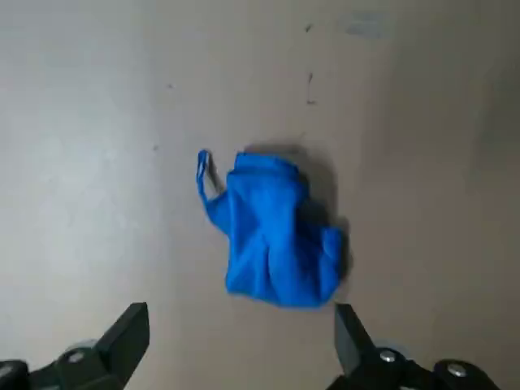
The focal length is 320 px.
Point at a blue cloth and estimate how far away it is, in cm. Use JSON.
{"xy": [284, 256], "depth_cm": 26.7}
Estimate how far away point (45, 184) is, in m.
0.30
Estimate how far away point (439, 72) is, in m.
0.24
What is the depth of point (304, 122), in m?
0.26
